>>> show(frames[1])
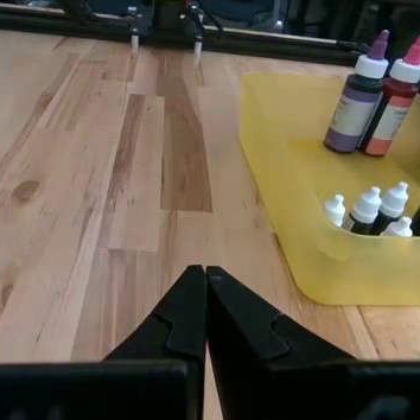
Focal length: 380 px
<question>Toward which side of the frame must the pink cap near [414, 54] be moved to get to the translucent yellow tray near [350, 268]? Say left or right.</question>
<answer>left</answer>
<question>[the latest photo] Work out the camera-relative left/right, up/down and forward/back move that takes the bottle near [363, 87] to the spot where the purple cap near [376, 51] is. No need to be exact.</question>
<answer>1 cm right, then 3 cm up, then 1 cm back</answer>
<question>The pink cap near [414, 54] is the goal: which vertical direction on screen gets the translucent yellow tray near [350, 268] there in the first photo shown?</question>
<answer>up</answer>
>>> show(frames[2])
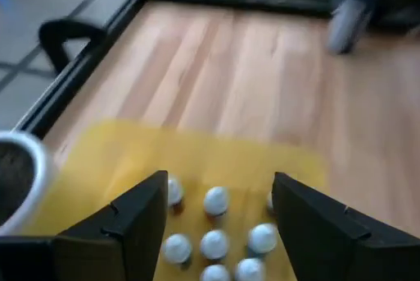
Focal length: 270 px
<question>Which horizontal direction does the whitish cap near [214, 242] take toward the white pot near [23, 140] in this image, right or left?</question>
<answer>left</answer>
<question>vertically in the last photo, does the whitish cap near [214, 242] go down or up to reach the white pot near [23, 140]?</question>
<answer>up</answer>
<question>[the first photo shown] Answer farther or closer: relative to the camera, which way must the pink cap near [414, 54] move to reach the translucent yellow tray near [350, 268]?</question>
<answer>closer</answer>
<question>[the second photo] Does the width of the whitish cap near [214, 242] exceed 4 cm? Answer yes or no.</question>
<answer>no</answer>
